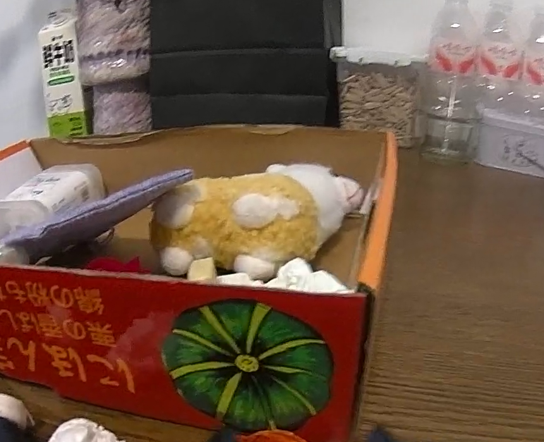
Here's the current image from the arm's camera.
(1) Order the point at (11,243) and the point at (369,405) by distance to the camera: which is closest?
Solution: point at (369,405)
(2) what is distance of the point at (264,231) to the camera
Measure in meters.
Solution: 0.245
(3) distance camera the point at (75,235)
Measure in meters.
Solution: 0.232
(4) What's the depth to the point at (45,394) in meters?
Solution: 0.191
